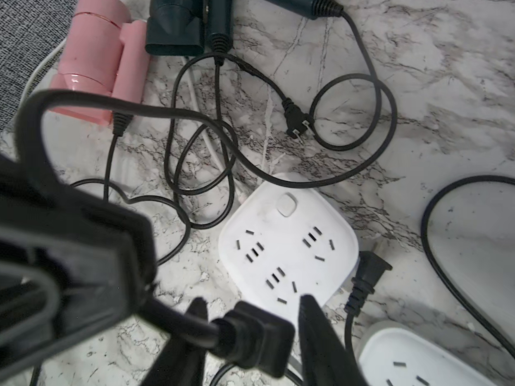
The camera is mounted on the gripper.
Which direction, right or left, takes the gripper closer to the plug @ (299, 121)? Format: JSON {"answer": "right"}
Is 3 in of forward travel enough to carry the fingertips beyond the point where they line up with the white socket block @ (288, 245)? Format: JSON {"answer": false}
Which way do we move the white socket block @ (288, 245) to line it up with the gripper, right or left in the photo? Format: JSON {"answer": "left"}
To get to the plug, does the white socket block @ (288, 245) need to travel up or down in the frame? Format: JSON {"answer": "up"}
